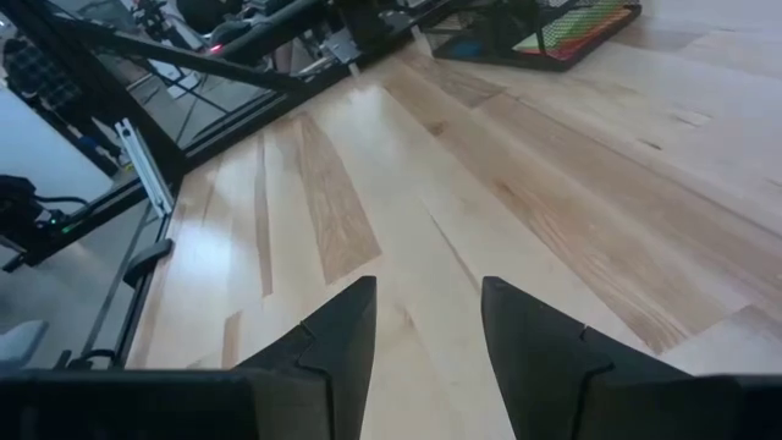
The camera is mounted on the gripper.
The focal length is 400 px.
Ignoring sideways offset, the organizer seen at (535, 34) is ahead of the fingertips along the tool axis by 32.3 centimetres.
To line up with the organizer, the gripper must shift right.
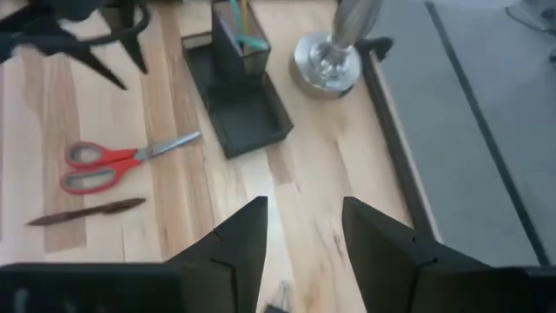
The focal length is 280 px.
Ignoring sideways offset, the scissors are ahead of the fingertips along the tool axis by 27.4 centimetres.
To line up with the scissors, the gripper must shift left.
